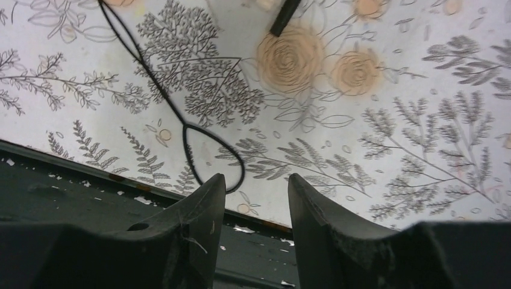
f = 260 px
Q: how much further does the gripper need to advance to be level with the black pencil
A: I'd say 6.5 centimetres.
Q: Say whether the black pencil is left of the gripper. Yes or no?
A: no
